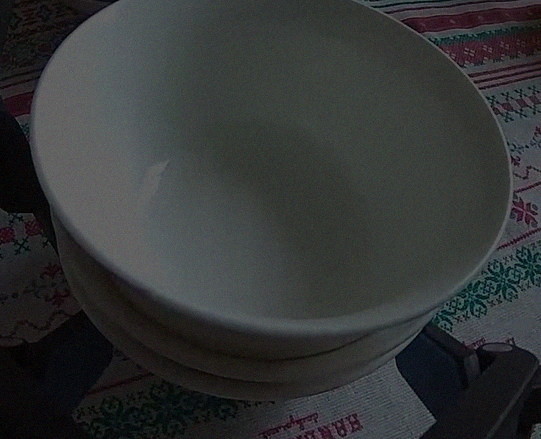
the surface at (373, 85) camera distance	5.9 in
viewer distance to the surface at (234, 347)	3.7 in
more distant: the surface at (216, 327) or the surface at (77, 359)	the surface at (77, 359)
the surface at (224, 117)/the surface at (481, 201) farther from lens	the surface at (224, 117)
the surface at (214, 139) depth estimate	6.1 in
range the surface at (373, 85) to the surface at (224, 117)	1.7 in
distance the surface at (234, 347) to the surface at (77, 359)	1.5 in
